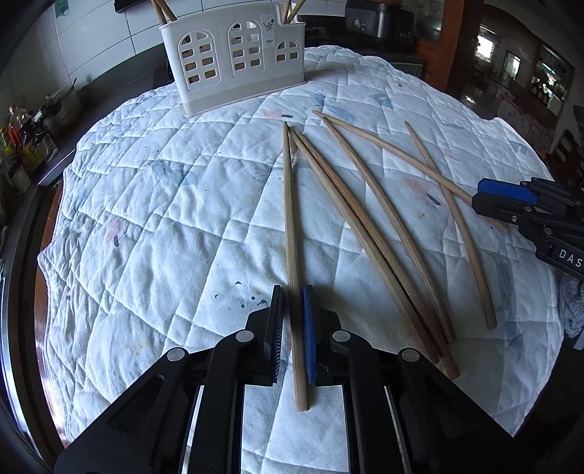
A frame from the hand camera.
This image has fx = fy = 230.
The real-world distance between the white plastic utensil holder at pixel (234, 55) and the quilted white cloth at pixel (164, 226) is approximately 23cm.
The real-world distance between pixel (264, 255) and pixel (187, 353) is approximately 8cm.
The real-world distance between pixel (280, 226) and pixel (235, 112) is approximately 19cm.
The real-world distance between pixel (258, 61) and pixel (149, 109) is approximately 23cm.
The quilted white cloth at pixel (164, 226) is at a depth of 16cm.
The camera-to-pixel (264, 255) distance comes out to 14cm.
